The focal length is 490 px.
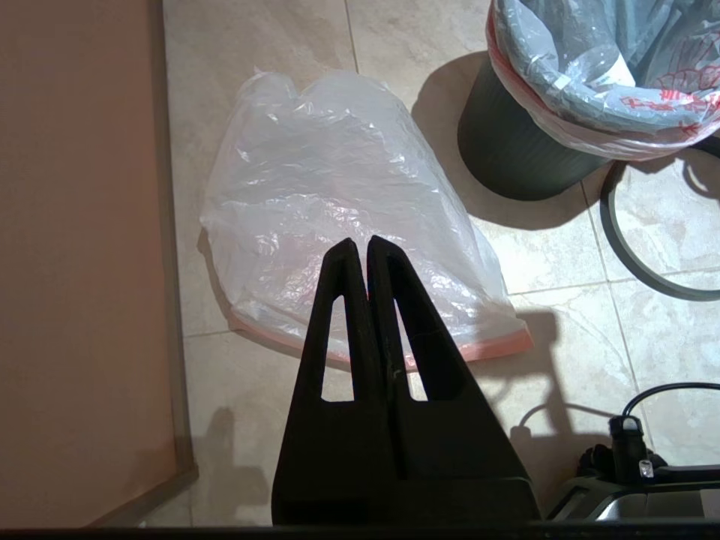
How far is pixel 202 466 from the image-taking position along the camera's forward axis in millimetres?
617

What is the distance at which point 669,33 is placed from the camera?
59.4 centimetres

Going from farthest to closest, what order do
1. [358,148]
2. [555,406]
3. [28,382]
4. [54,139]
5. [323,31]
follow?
[323,31], [555,406], [358,148], [54,139], [28,382]

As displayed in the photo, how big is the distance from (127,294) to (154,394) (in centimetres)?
12.0

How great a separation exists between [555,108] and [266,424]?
49.6 cm

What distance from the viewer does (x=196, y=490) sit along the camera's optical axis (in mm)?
610

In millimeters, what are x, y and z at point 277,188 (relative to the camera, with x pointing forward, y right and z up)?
(551, -95, 92)

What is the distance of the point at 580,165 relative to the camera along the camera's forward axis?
0.604 meters

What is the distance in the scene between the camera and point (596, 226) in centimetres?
74.5

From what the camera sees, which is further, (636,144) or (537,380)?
(537,380)

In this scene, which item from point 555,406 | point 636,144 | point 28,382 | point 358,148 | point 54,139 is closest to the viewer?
point 28,382

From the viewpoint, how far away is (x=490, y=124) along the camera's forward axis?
631 millimetres

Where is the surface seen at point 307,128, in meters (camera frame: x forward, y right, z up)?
(0.537, -0.059, 0.155)

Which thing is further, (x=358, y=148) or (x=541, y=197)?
(x=541, y=197)

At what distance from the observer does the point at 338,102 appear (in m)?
0.550

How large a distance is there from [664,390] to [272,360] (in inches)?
20.91

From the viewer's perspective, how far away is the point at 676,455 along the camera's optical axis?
0.674 m

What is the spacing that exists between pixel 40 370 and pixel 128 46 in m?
0.440

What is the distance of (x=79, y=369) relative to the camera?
0.381 metres

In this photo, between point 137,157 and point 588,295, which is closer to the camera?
point 137,157

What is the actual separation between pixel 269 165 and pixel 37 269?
0.890 ft

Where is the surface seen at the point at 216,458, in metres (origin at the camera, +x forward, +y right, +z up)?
(0.621, -0.188, -0.246)

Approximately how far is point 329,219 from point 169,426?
30.9 centimetres
